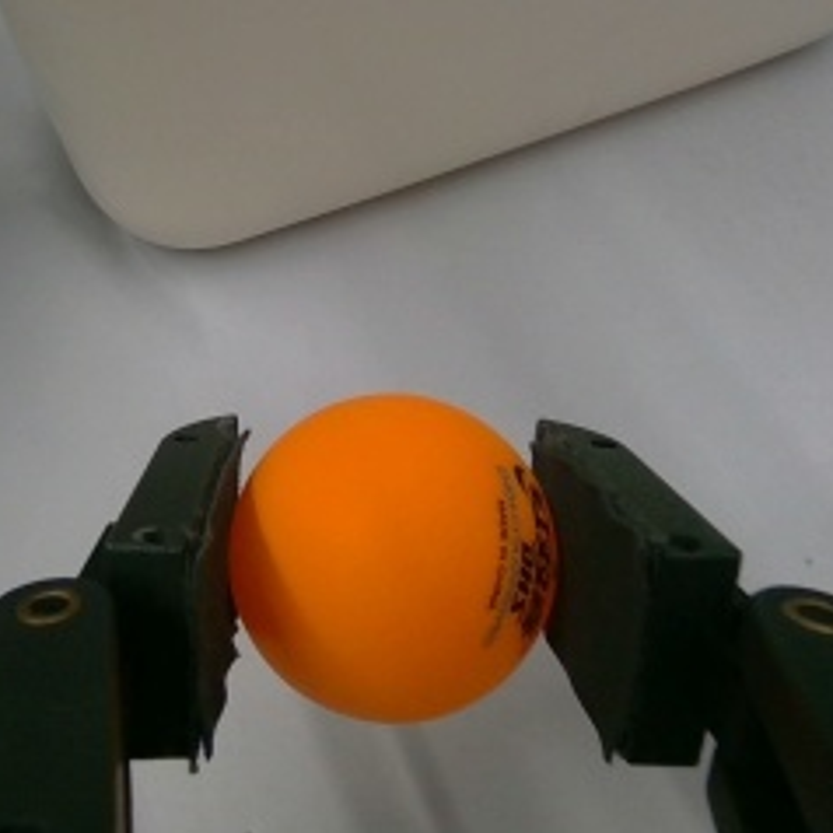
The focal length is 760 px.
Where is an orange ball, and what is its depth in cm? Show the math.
Location: (390, 537)
Endpoints: (393, 397), (393, 722)
Size in pixels = 722 − 397 = 325 px
Actual size ≈ 3.2 cm
Depth = focal length × actual size ÷ size in pixels = 760 × 3.2 ÷ 325 = 7.5 cm
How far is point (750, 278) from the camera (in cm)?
19.8
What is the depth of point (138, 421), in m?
0.190
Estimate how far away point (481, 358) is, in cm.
19.1
